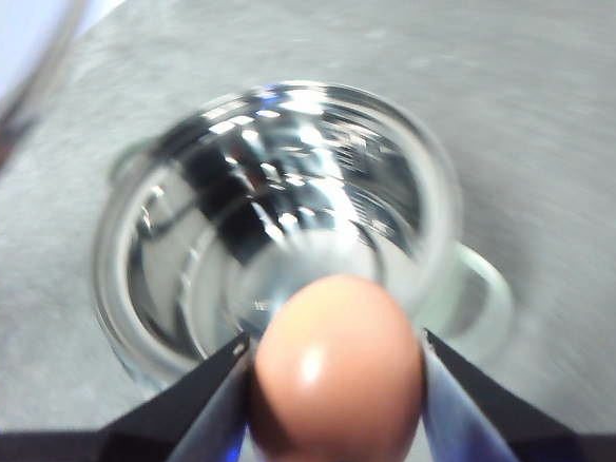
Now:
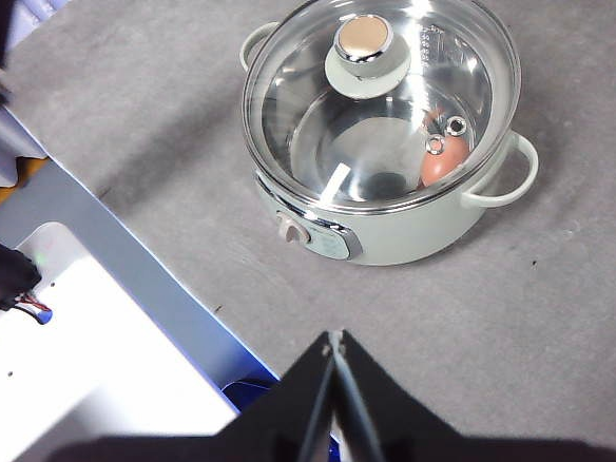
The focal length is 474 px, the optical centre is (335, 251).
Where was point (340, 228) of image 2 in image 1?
hidden
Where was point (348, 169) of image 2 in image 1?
[254, 307]
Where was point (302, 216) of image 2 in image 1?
hidden
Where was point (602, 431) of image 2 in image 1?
out of view
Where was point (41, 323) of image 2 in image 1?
out of view
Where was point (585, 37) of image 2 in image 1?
[534, 117]
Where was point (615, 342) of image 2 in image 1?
out of view
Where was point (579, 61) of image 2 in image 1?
[532, 145]
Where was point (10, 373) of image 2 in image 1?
out of view
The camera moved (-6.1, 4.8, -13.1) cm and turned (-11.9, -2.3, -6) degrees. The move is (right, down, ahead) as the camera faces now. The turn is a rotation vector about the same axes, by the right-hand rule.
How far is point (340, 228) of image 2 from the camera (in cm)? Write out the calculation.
In image 1: hidden, so can't triangulate
Depth: about 40.0 cm
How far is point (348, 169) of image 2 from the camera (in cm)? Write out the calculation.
In image 1: (254, 307)
Lens distortion: small
Without the rotation = (254, 307) rotated by (11.9, 2.3, 6) degrees = (273, 201)
Parallax in x = 273 - 348 = -75 px
Pixels from centre = 273 - 335 = -62 px
Depth = (focal length * move right - pixels from centre * move ahead) / parallax = (474 * (-6.1) - (-62) * (-13.1)) / (-75) = (-2891.4 - 812.2) / (-75) = -3703.6 / (-75) = 49.4 cm
